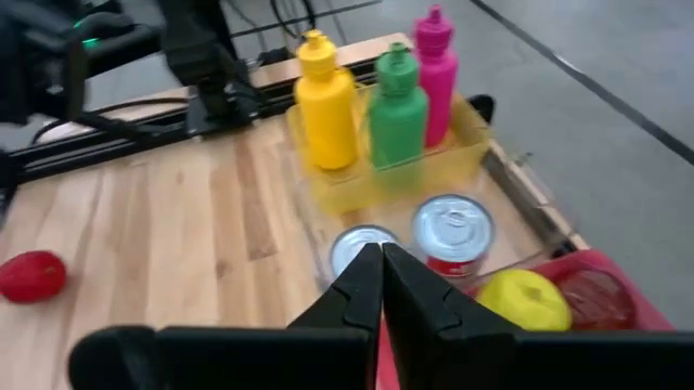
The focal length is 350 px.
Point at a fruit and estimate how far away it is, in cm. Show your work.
Pixel: (33, 274)
Endpoints: (33, 251), (33, 301)
Span in the image = 301 - 251 = 50 px
Real span ≈ 6.0 cm
Depth = focal length * real span / span in the image = 350 * 6.0 / 50 = 42.0 cm
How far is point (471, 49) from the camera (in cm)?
229.8
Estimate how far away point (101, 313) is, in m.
0.431
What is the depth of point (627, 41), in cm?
217.1
